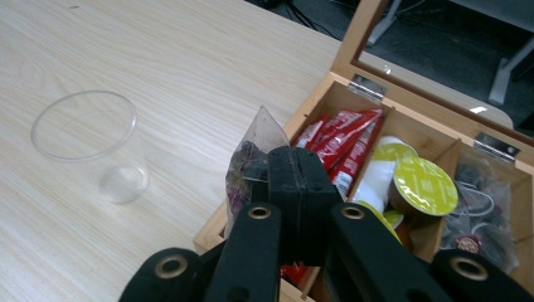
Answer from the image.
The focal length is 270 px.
the plastic cup at x=83, y=128 z-depth: 24.5 centimeters
the plastic cup at x=83, y=128 est. width: 6.9 centimeters
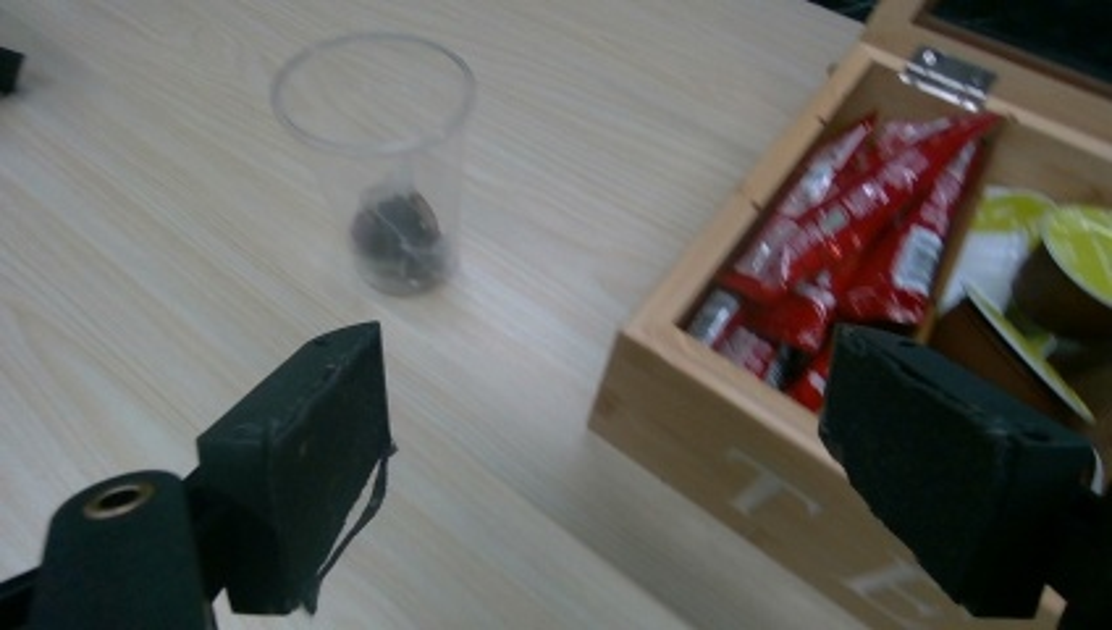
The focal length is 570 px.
the plastic cup at x=373, y=93 z-depth: 23.6 centimeters
